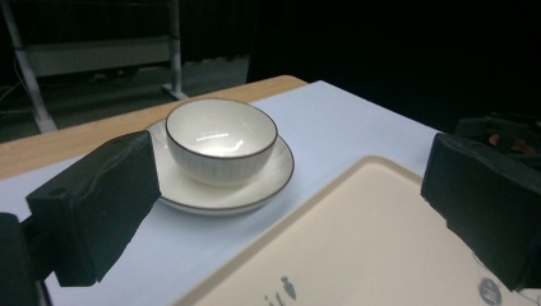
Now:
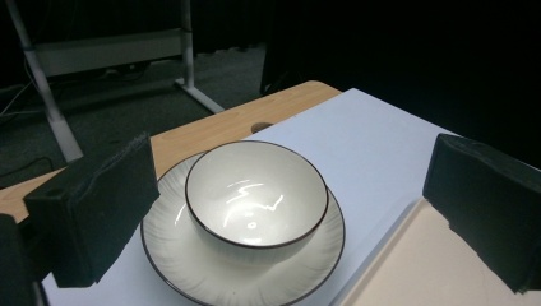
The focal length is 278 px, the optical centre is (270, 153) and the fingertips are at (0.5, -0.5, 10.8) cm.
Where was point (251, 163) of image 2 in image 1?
[220, 117]
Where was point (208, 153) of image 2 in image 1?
[183, 105]
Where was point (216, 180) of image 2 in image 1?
[190, 128]
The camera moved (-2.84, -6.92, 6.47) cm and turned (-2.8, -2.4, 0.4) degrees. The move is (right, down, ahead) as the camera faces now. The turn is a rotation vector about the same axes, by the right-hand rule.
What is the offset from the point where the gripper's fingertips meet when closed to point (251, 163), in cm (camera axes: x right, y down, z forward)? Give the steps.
In image 1: (220, 117)
Lens distortion: small
With the camera's turn undone = (220, 117) rotated by (2.8, 2.4, -0.4) degrees = (231, 104)
Shift in y = 104 - 163 = -59 px
Pixels from centre = 104 - 153 = -49 px
Depth = (focal length · move down - pixels from centre · move ahead) / shift = (278 · (-6.92) - (-49) · 6.47) / (-59) = (-1923.76 - (-317.03)) / (-59) = -1606.73 / (-59) = 27.2 cm
Right of the camera = (x - centre x) · depth / focal length = (251 - 270) · 27.2 / 278 = -1.9 cm
Down from the camera = (y - centre y) · depth / focal length = (163 - 153) · 27.2 / 278 = 1.0 cm
Offset = (right, down, depth) - fingertips = (-1.9, 1.0, 27.2) - (0.5, -0.5, 10.8) = (-2.4, 1.5, 16.4) cm
If I closed now, would that point be between the fingertips? no
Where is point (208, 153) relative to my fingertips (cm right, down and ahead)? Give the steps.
In image 1: (183, 105)
Lens distortion: small
With the camera's turn undone = (183, 105) rotated by (2.8, 2.4, -0.4) degrees = (194, 92)
Shift in y = 92 - 153 = -61 px
Pixels from centre = 92 - 153 = -61 px
Depth = (focal length · move down - pixels from centre · move ahead) / shift = (278 · (-6.92) - (-61) · 6.47) / (-61) = (-1923.76 - (-394.67)) / (-61) = -1529.09 / (-61) = 25.1 cm
Right of the camera = (x - centre x) · depth / focal length = (208 - 270) · 25.1 / 278 = -5.6 cm
Down from the camera = (y - centre y) · depth / focal length = (153 - 153) · 25.1 / 278 = 0.0 cm
Offset = (right, down, depth) - fingertips = (-5.6, 0.0, 25.1) - (0.5, -0.5, 10.8) = (-6.1, 0.5, 14.3) cm
If I closed now, would that point be between the fingertips? no
